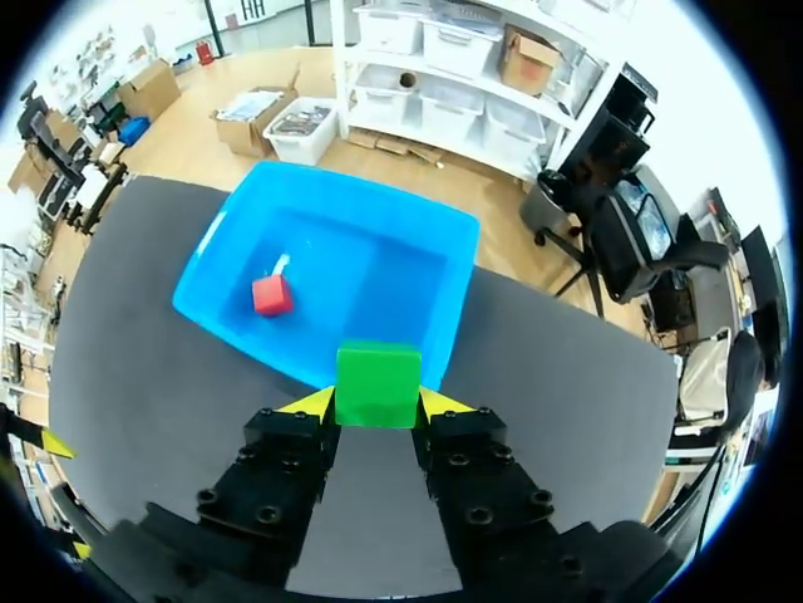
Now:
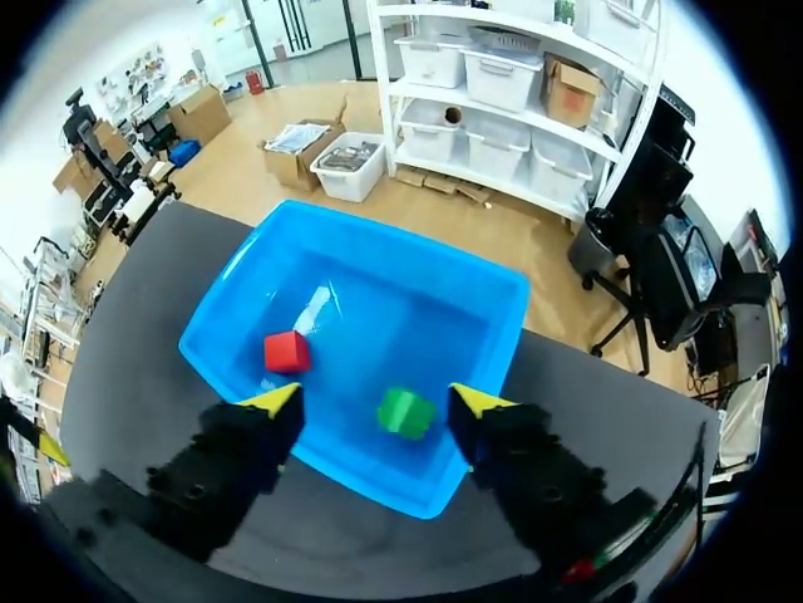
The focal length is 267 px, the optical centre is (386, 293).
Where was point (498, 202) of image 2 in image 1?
[450, 162]
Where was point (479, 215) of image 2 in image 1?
[431, 174]
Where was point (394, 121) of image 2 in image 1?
[348, 85]
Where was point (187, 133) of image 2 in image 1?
[137, 111]
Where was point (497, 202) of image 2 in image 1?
[449, 162]
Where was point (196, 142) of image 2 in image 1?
[146, 119]
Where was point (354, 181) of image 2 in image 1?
[307, 145]
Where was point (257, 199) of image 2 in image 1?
[211, 168]
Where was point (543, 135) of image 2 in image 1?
[498, 100]
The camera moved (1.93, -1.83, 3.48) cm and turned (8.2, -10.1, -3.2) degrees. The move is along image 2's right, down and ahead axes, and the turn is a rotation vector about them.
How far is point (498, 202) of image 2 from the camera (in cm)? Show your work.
Same point in image 1: (450, 162)
Lens distortion: too large to triangulate
Estimated depth ≈ 124.7 cm
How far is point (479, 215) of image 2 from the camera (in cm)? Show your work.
Same point in image 1: (431, 174)
Lens distortion: too large to triangulate
Estimated depth ≈ 122.1 cm
